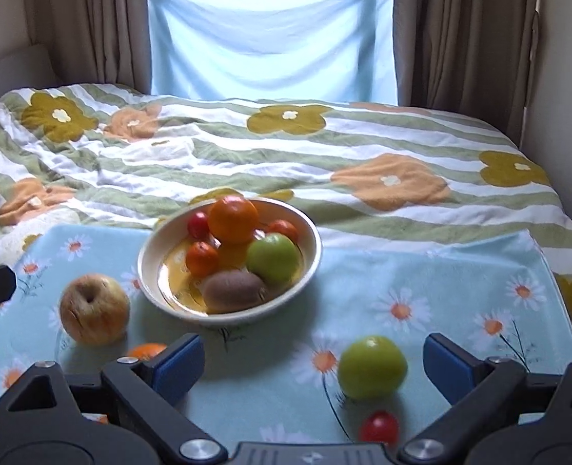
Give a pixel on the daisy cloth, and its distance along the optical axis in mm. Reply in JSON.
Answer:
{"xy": [460, 302], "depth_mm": 367}

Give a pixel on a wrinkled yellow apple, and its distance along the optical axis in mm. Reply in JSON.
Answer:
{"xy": [94, 310], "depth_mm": 313}

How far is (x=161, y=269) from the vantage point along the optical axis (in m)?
0.421

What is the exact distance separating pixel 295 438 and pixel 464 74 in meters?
1.476

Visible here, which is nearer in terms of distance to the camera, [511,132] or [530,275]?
[530,275]

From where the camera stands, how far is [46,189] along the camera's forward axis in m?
0.999

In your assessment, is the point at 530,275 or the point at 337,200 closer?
the point at 530,275

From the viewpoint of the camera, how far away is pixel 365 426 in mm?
255

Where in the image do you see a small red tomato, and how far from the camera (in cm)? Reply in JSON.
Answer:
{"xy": [379, 425], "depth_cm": 24.9}

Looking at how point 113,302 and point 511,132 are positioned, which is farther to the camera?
point 511,132

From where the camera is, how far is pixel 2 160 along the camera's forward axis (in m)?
0.992

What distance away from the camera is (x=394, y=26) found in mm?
1295

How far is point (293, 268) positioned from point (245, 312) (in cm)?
7.2

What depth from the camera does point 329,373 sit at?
1.033 feet

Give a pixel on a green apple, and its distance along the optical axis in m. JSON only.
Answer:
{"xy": [373, 367], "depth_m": 0.269}

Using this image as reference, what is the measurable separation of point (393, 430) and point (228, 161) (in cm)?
89.7

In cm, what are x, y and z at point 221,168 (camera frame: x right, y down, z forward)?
(-17.4, -17.3, 101.7)

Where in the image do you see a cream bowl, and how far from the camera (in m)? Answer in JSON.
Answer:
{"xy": [306, 261], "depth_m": 0.399}

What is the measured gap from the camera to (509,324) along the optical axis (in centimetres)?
33.6

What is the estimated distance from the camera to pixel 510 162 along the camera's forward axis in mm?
959

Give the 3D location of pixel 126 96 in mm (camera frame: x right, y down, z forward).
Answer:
(-696, -592, 1493)

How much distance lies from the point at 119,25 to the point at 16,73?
509 millimetres
